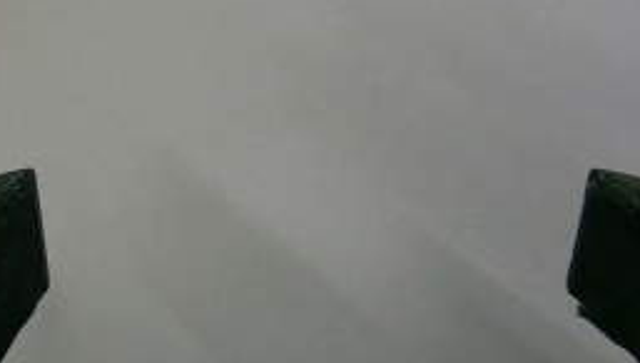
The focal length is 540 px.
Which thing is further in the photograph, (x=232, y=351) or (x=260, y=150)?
(x=260, y=150)

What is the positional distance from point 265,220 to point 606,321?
0.238 feet

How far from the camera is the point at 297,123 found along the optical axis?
145mm

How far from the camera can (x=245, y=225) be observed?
0.433 ft

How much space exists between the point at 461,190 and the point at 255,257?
5.4cm

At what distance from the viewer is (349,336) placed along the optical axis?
123mm

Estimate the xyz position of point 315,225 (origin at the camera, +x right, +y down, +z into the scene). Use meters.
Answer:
(-0.002, 0.010, 0.133)

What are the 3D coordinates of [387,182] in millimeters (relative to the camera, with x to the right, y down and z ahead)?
(16, 0, 139)

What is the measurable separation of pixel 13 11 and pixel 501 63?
0.486ft

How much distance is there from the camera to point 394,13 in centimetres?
16.4

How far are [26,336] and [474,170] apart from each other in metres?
0.114

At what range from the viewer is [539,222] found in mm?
137

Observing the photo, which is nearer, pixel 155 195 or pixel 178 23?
pixel 155 195

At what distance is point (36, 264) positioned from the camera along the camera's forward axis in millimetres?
82

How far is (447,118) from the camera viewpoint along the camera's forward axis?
0.149m

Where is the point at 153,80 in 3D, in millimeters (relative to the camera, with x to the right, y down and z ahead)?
(-47, -29, 148)

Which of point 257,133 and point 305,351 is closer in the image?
point 305,351

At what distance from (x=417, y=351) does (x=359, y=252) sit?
0.081ft

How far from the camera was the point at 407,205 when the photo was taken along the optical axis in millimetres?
137

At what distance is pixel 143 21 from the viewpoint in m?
0.158

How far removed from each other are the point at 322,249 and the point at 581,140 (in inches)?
2.92
